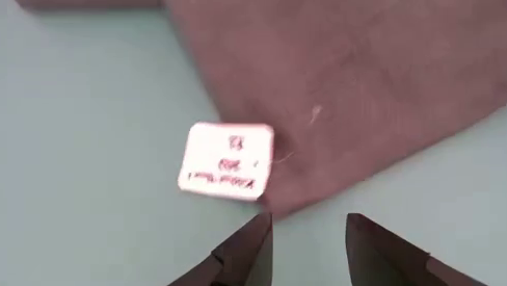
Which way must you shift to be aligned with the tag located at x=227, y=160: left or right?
Left.
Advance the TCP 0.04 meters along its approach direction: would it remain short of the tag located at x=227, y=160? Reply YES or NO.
YES.
